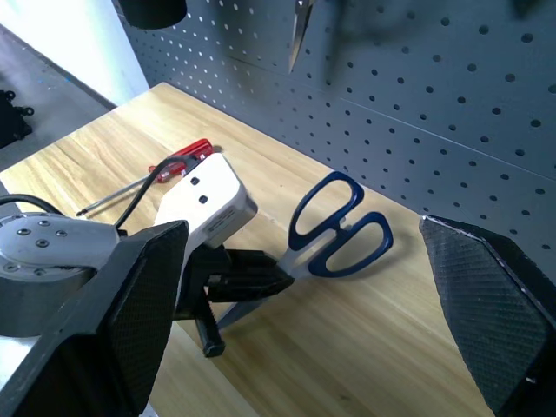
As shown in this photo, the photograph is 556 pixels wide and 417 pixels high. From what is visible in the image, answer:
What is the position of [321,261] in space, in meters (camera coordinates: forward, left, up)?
(0.319, -0.045, -0.050)

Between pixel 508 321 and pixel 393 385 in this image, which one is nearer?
pixel 508 321

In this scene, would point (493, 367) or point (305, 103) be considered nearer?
point (493, 367)

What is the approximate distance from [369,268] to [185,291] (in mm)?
171

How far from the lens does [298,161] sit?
424 millimetres

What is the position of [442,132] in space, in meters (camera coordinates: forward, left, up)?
(0.290, -0.145, 0.063)

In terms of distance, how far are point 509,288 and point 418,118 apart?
262 millimetres

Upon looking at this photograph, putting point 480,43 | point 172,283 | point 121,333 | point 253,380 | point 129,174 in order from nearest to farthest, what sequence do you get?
point 121,333, point 172,283, point 480,43, point 253,380, point 129,174

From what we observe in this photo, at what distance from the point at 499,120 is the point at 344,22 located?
144 millimetres

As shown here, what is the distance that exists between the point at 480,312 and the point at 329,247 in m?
0.245

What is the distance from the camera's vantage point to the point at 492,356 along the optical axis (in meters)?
0.071

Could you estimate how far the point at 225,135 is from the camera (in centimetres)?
48.3

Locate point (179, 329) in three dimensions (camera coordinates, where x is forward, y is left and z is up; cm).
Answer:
(31.0, 8.4, -11.1)

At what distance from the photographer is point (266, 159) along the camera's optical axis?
1.430 ft

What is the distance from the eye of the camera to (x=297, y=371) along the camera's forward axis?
0.271m

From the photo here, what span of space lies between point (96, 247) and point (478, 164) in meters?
0.297

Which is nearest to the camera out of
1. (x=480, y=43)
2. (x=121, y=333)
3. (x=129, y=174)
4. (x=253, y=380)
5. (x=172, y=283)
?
(x=121, y=333)

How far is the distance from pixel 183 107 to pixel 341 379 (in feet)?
1.494

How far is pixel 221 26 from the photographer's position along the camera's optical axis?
410mm

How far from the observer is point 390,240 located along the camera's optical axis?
313 mm

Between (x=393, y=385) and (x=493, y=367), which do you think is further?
(x=393, y=385)

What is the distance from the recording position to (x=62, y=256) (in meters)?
0.195

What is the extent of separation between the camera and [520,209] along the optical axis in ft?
0.936
